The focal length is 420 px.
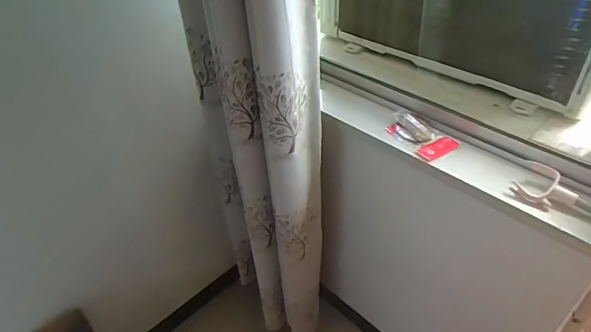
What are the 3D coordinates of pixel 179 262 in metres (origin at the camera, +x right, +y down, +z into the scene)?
(-0.389, 0.323, 1.405)

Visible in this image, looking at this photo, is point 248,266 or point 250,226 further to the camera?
point 248,266

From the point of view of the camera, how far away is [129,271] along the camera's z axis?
49.47 inches

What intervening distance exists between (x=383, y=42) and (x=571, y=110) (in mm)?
493

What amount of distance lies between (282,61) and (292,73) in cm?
3.2

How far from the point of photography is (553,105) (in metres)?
0.974

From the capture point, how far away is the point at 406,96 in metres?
0.967

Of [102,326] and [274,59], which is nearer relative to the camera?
[274,59]

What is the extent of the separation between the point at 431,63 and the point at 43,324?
122.7 cm

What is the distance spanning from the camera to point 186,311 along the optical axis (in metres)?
1.507

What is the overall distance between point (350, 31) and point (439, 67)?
290mm

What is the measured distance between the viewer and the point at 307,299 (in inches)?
50.10

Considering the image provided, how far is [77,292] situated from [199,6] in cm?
81.1

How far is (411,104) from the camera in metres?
0.951

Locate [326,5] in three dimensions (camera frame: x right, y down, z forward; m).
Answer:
(0.095, -0.496, 1.301)

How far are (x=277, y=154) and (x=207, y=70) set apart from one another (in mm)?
295

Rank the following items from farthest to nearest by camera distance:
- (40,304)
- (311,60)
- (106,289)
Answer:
(106,289) > (40,304) > (311,60)

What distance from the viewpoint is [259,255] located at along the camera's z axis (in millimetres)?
1202

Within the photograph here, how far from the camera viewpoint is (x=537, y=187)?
755 millimetres

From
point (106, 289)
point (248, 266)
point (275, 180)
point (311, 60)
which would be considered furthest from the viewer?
point (248, 266)

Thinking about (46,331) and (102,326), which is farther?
(102,326)

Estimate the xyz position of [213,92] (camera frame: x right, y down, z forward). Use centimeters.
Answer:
(-20.2, -18.1, 104.0)

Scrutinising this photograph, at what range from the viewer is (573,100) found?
36.29 inches
